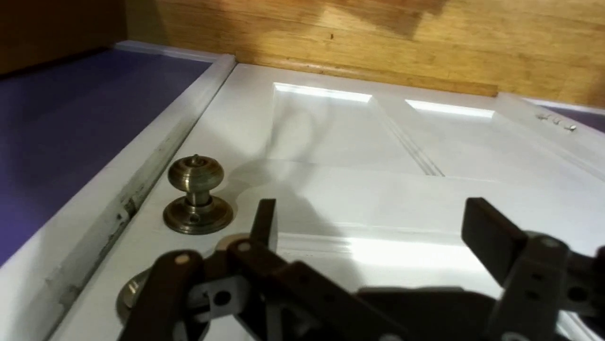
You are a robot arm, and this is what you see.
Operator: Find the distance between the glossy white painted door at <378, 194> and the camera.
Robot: ~456 mm.
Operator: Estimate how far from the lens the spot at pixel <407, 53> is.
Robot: ~1194 mm.
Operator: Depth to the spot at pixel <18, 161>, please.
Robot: ~407 mm.
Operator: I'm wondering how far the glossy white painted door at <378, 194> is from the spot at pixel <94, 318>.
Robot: ~333 mm.
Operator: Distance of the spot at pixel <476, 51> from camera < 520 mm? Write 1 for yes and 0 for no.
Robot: 0
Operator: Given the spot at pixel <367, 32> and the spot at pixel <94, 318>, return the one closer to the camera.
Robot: The spot at pixel <94, 318>.
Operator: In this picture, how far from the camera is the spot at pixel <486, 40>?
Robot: ~1194 mm.
